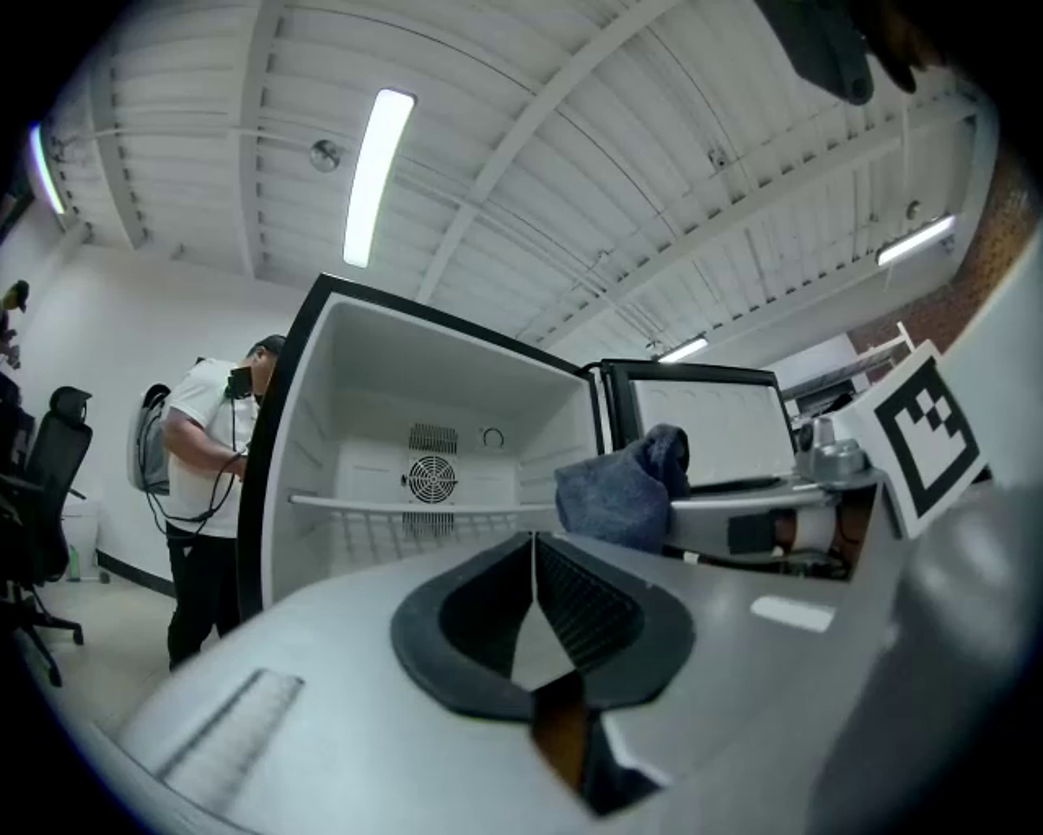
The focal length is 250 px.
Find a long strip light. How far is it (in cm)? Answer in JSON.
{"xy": [360, 238], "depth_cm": 122.2}
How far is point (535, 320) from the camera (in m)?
2.632
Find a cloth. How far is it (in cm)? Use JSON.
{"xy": [613, 496], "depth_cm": 13.6}
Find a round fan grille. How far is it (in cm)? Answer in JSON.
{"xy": [432, 480], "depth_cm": 39.8}
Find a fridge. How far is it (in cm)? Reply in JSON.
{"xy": [414, 431], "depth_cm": 41.4}
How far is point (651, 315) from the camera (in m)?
2.503
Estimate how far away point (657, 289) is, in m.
2.145
